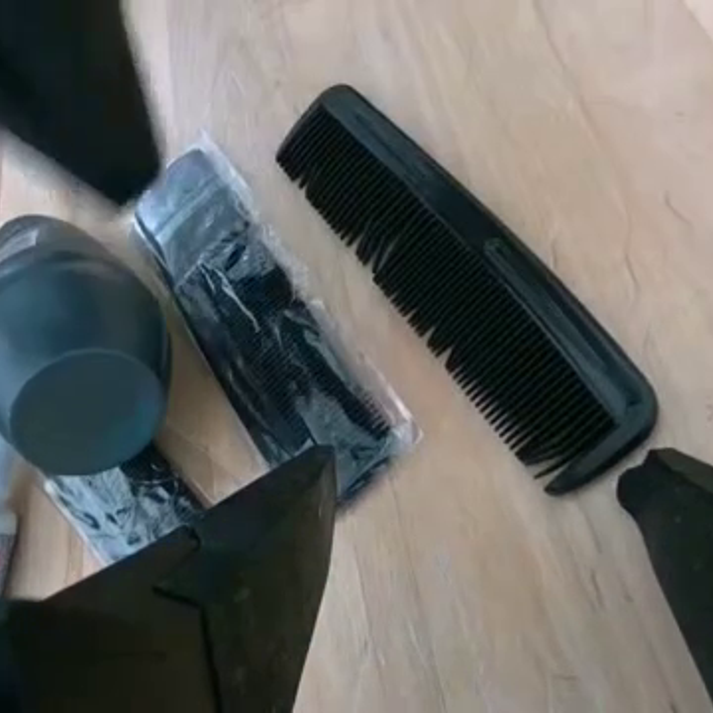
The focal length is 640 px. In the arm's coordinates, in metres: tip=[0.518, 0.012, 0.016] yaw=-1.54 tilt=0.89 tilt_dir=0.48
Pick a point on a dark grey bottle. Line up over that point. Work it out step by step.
Dark grey bottle: at (64, 357)
Spot straight below the gripper: (512, 486)
Error right in the picture ~ -0.081 m
Error up in the picture ~ 0.028 m
Picture right, in the arm's axes = (cos(yaw), sin(yaw)) = (cos(-1.54), sin(-1.54)) = (0.031, -1.000)
Picture up, in the arm's axes = (-sin(yaw), cos(yaw)) = (1.000, 0.031)
Move = error right * picture right + error up * picture up = -0.081 * (0.031, -1.000) + 0.028 * (1.000, 0.031) = (0.025, 0.082) m
Target = tip + move = (0.518, 0.012) + (0.025, 0.082) = (0.543, 0.094) m
Length of the move = sqrt(0.025**2 + 0.082**2) = 0.086 m
Lined up already (within 0.02 m)? 0.086 >= 0.02, so no
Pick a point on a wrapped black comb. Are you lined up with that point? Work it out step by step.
Wrapped black comb: at (262, 325)
Spot straight below the gripper: (512, 486)
Error right in the picture ~ -0.061 m
Error up in the picture ~ 0.046 m
Picture right, in the arm's axes = (cos(yaw), sin(yaw)) = (cos(-1.54), sin(-1.54)) = (0.031, -1.000)
Picture up, in the arm's axes = (-sin(yaw), cos(yaw)) = (1.000, 0.031)
Move = error right * picture right + error up * picture up = -0.061 * (0.031, -1.000) + 0.046 * (1.000, 0.031) = (0.044, 0.062) m
Target = tip + move = (0.518, 0.012) + (0.044, 0.062) = (0.562, 0.074) m
Length of the move = sqrt(0.044**2 + 0.062**2) = 0.076 m
Lined up (within 0.02 m)? 0.076 >= 0.02, so no
